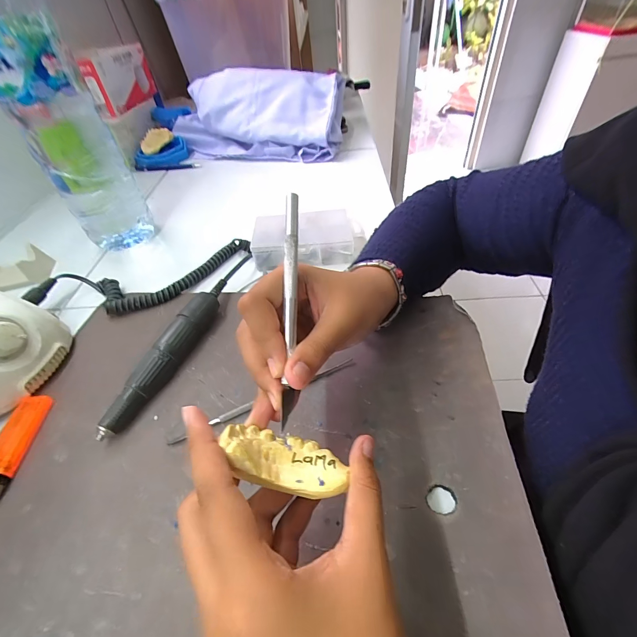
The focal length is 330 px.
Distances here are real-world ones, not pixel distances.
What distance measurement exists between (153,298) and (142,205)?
180mm

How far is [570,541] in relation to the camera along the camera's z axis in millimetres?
191

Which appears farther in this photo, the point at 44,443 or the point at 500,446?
the point at 44,443

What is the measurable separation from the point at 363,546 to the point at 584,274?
0.677 feet

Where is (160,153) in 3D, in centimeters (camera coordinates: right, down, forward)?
(-29.6, -31.0, 61.0)

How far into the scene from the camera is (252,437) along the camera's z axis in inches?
6.62

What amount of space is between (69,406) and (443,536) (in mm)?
304

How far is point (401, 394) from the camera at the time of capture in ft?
0.86

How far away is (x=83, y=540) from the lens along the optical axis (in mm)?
207

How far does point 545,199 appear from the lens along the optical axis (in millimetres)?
234

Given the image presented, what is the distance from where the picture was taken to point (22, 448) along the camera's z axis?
250 millimetres

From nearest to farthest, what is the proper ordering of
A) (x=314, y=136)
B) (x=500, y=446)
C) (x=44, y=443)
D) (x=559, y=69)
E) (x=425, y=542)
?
(x=425, y=542), (x=500, y=446), (x=44, y=443), (x=314, y=136), (x=559, y=69)

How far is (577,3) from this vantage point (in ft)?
5.46

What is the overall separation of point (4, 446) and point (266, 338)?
23.9 cm

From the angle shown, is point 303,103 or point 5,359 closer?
point 5,359

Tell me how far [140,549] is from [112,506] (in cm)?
3.8

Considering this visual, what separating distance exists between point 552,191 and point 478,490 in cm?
21.1

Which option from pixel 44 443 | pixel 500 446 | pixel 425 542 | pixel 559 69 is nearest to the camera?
pixel 425 542

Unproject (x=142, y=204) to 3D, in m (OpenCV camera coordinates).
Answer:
(-0.242, -0.157, 0.448)

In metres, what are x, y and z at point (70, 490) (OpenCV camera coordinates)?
(-0.174, 0.121, 0.229)

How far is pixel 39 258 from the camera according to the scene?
40.4 cm

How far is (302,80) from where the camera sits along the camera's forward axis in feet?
2.06
